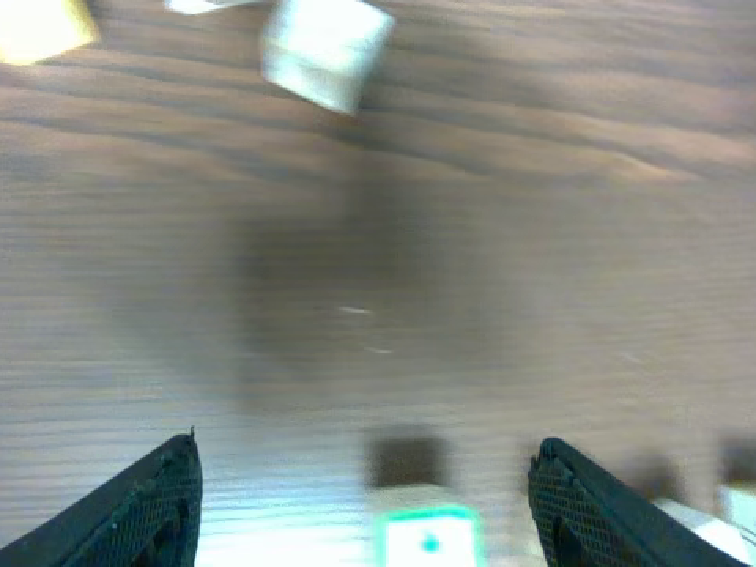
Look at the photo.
From the wrist camera's point of view, how high or low is the white bee block at x=326, y=33 relative to the gripper's aim?
Answer: up by 7.2 centimeters
How far to the left or right of where the gripper is pointing is the white bee block at x=326, y=33?
Answer: left by 1.4 centimeters
Ignoring left-right and up-down, how far ahead of the fingers along the gripper's pointing direction is the white bee block at x=326, y=33?
Answer: roughly 13.0 centimeters
